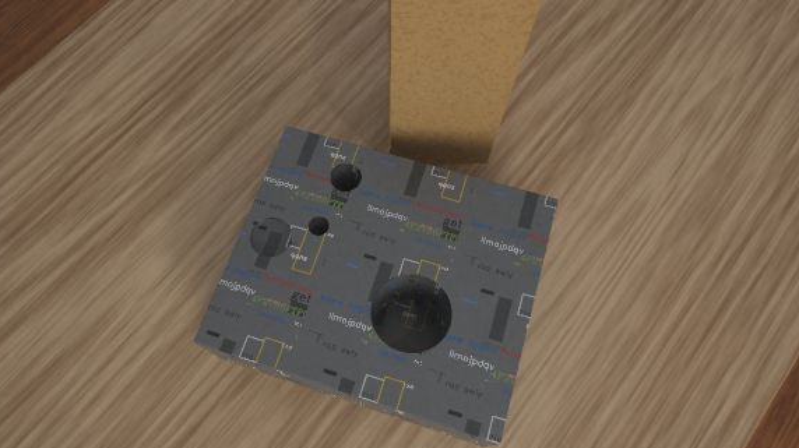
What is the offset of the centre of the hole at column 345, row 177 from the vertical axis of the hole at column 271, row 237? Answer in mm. 54
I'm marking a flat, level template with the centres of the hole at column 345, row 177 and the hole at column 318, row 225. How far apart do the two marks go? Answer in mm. 33
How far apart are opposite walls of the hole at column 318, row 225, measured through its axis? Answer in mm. 12
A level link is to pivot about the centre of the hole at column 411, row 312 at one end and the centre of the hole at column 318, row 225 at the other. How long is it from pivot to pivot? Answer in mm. 70
